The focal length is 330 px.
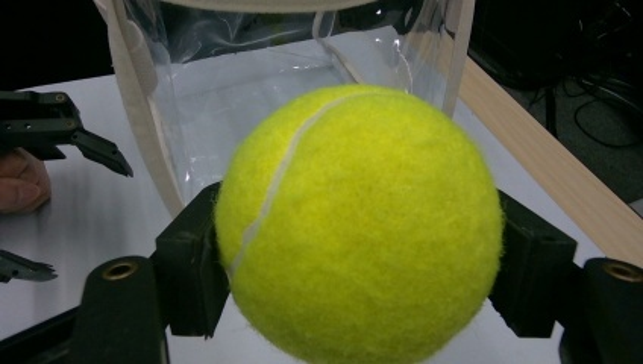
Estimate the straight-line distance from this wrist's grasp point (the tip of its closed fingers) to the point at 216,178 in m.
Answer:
0.242

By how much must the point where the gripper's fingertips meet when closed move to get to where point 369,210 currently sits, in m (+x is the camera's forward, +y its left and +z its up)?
(-0.058, 0.001, 0.002)

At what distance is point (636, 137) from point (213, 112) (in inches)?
66.93

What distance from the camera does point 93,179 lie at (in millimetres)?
314

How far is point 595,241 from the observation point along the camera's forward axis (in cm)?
33.1

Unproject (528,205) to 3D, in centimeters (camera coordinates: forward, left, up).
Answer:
(32.9, -20.8, -2.4)

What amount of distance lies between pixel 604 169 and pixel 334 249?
158.0cm

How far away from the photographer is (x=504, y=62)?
151.0 centimetres

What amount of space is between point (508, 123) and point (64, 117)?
1.538 ft

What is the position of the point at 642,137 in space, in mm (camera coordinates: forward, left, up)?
(1333, -1305, 180)

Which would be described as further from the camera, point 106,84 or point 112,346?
point 106,84

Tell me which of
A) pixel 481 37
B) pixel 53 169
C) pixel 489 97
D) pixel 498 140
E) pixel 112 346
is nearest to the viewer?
pixel 112 346

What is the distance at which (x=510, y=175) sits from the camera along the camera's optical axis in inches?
13.80

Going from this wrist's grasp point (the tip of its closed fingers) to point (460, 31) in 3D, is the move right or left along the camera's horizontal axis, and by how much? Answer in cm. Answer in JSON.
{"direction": "right", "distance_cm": 9.2}

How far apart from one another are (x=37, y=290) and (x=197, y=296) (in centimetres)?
27.8

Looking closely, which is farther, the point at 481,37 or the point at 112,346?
the point at 481,37

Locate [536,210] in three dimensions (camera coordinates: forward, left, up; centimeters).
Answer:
(32.6, -21.4, -2.8)

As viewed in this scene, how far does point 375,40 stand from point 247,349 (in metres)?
0.429

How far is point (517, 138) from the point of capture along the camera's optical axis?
41.1cm

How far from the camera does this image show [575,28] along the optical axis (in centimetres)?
128.7

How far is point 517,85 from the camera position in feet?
4.834

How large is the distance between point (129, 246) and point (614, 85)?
2019mm

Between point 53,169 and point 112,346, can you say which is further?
point 53,169

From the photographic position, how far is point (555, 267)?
0.066 metres

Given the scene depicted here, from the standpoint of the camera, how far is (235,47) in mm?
421

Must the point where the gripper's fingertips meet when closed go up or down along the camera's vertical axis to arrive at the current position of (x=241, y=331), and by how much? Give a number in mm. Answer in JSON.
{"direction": "down", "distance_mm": 106}

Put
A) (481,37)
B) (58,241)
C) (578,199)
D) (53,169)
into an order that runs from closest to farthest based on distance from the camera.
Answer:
(58,241) → (53,169) → (578,199) → (481,37)
